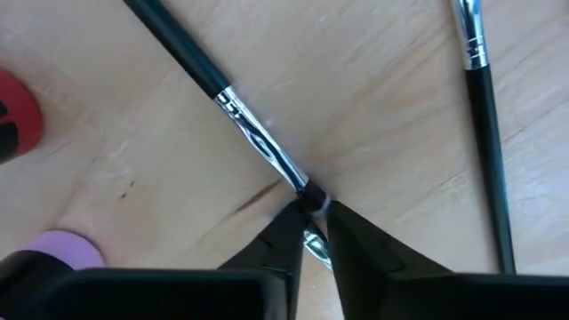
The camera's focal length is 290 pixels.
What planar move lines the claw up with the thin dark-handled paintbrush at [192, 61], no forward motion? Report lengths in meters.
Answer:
Left: 0.037 m; up: 0.054 m
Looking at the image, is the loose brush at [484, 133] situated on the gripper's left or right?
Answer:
Right
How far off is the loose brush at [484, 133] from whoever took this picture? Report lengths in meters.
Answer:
Roughly 0.086 m
